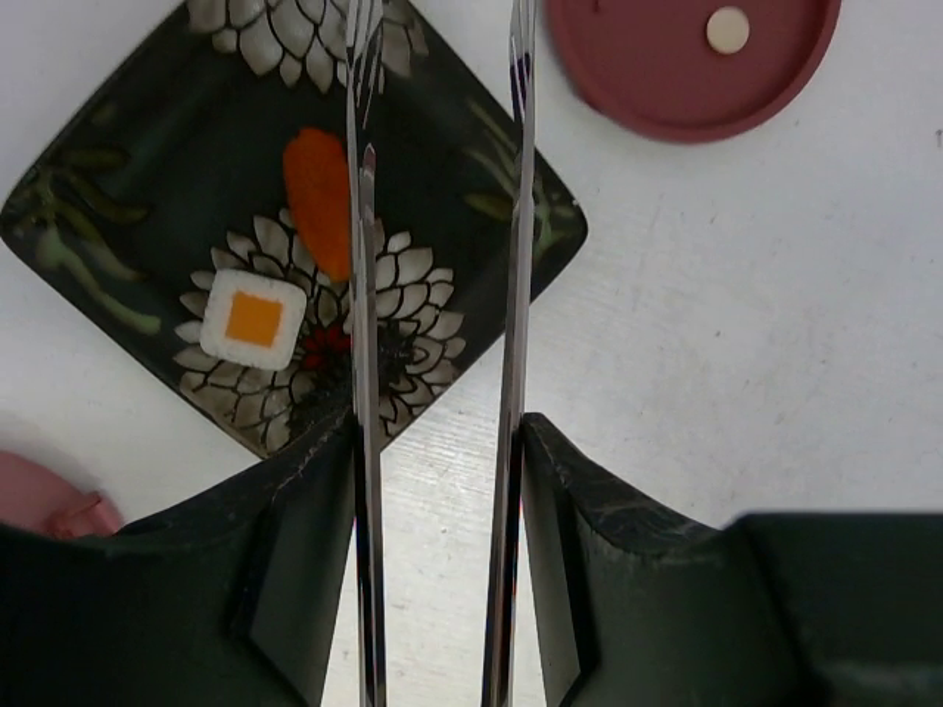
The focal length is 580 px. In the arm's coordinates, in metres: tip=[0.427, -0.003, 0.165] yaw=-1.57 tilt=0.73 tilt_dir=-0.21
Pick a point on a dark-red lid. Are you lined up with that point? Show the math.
Dark-red lid: pixel (685, 53)
Where the gripper would land if lowered vertically: (400, 345)
Offset right in the image ≈ 0.142 m
Offset up in the image ≈ 0.142 m
Image right, in the arm's axes = (cos(yaw), sin(yaw)) = (cos(-1.57), sin(-1.57)) = (0.001, -1.000)
Image up, in the arm's axes = (-sin(yaw), cos(yaw)) = (1.000, 0.001)
Move = offset right × image right + offset up × image up = 0.142 × (0.001, -1.000) + 0.142 × (1.000, 0.001) = (0.142, -0.142) m
Target = tip + move = (0.427, -0.003) + (0.142, -0.142) = (0.569, -0.145) m
Distance to move = √(0.142² + (-0.142)²) = 0.201 m
Lined up (within 0.02 m)? 0.201 ≥ 0.02, so no
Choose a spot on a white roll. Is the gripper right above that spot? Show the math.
White roll: pixel (255, 317)
Where the gripper would land if lowered vertically: (400, 345)
Offset right in the image ≈ -0.064 m
Offset up in the image ≈ 0.016 m
Image right, in the arm's axes = (cos(yaw), sin(yaw)) = (cos(-1.57), sin(-1.57)) = (0.001, -1.000)
Image up, in the arm's axes = (-sin(yaw), cos(yaw)) = (1.000, 0.001)
Move = offset right × image right + offset up × image up = -0.064 × (0.001, -1.000) + 0.016 × (1.000, 0.001) = (0.016, 0.064) m
Target = tip + move = (0.427, -0.003) + (0.016, 0.064) = (0.443, 0.061) m
Distance to move = √(0.016² + 0.064²) = 0.066 m
Lined up (within 0.02 m)? 0.066 ≥ 0.02, so no
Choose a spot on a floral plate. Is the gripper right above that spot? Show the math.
Floral plate: pixel (103, 221)
Where the gripper would land if lowered vertically: (400, 345)
Offset right in the image ≈ -0.129 m
Offset up in the image ≈ 0.058 m
Image right, in the arm's axes = (cos(yaw), sin(yaw)) = (cos(-1.57), sin(-1.57)) = (0.001, -1.000)
Image up, in the arm's axes = (-sin(yaw), cos(yaw)) = (1.000, 0.001)
Move = offset right × image right + offset up × image up = -0.129 × (0.001, -1.000) + 0.058 × (1.000, 0.001) = (0.058, 0.129) m
Target = tip + move = (0.427, -0.003) + (0.058, 0.129) = (0.485, 0.126) m
Distance to move = √(0.058² + 0.129²) = 0.141 m
Lined up (within 0.02 m)? 0.141 ≥ 0.02, so no
